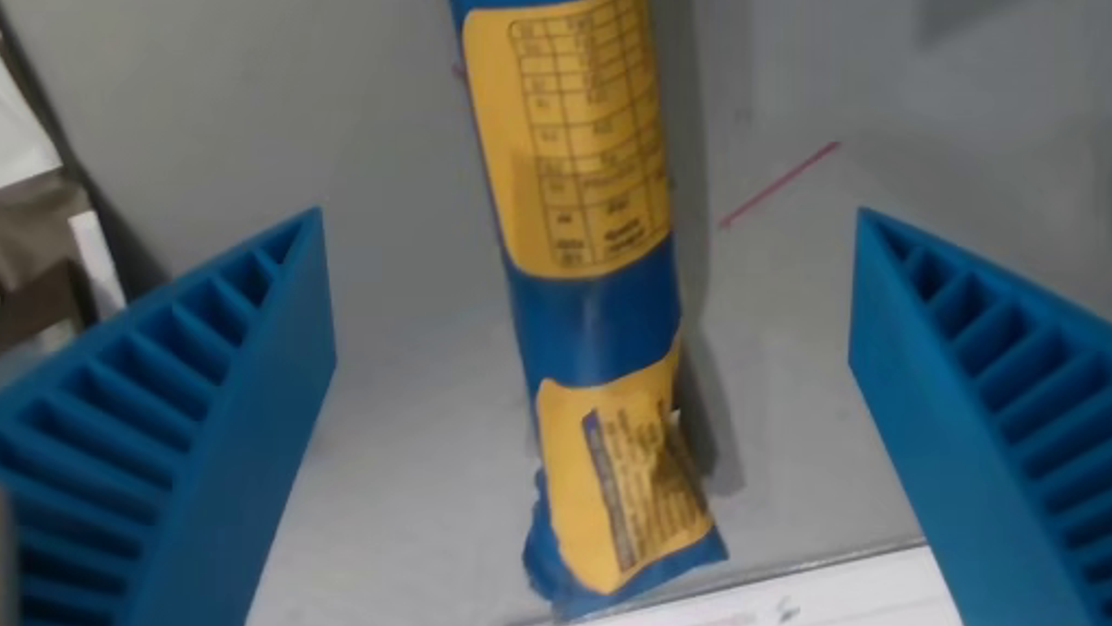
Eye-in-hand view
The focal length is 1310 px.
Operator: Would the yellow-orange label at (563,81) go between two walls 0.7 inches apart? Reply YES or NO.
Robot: NO.
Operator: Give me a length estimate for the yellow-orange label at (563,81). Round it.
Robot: Around 2 inches.
